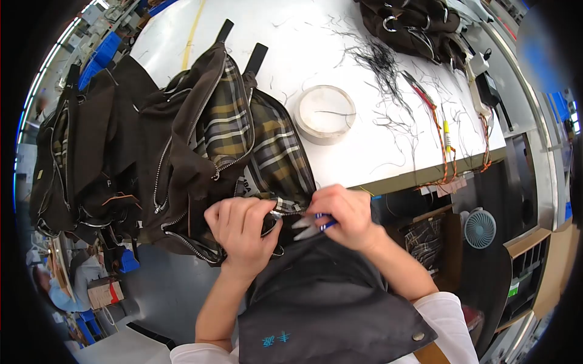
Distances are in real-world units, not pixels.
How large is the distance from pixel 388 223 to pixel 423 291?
71.0 cm

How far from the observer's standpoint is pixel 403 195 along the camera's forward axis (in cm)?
90.8

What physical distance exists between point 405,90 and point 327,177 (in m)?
0.237

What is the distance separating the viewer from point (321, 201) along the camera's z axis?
0.209 meters

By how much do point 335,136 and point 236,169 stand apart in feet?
0.466

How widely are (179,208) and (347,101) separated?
0.272m

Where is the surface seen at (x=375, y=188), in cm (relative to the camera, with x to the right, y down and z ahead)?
(12.1, 1.0, 28.5)

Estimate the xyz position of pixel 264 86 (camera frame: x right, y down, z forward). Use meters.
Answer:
(-0.067, -0.176, 0.310)

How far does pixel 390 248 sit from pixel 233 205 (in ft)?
0.756

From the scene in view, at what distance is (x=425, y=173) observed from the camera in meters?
0.274

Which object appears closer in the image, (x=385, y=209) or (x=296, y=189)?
(x=296, y=189)

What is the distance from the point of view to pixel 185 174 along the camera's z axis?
150 millimetres

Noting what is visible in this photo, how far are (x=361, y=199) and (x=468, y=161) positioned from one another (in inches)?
11.22

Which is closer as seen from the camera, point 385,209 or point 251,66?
point 251,66

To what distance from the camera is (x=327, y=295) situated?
26.5 cm

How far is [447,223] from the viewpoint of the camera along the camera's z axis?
0.678m

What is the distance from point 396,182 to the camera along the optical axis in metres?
0.282

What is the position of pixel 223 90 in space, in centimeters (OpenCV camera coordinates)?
(-12.1, -14.2, 25.0)

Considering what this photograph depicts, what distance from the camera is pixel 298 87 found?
308mm

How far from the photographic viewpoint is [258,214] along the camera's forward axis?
0.187 metres
